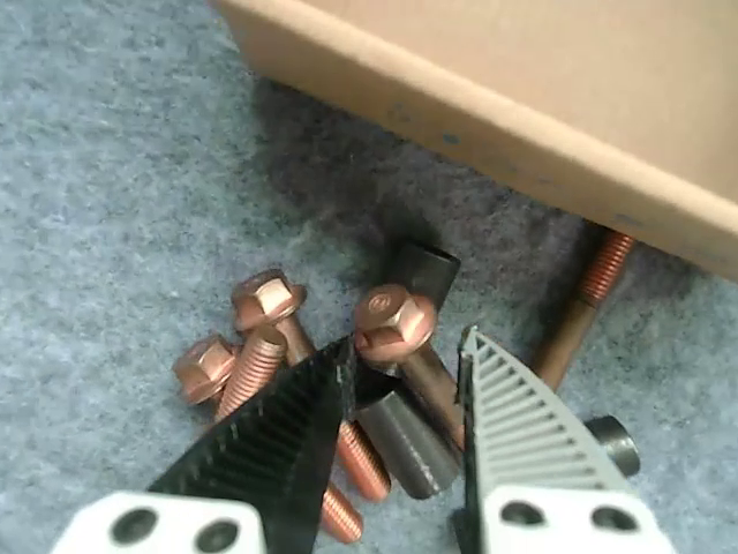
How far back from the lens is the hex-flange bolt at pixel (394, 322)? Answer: around 117mm
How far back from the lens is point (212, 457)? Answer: around 90mm
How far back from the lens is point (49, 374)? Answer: around 140mm
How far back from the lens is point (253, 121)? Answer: around 136mm
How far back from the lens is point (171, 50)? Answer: around 130mm
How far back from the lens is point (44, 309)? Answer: around 137mm
